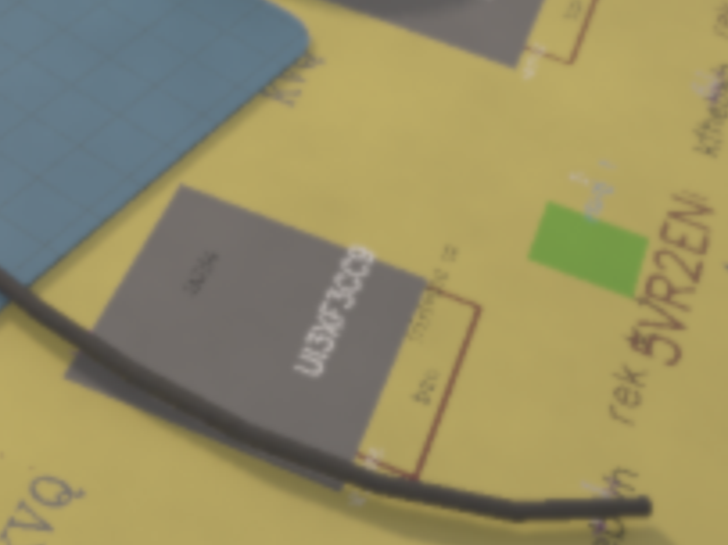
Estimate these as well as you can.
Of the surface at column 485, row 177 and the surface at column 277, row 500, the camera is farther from the surface at column 485, row 177.
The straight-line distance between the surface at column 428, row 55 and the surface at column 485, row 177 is 6.5cm.
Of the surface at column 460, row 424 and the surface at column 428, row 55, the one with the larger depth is the surface at column 428, row 55.
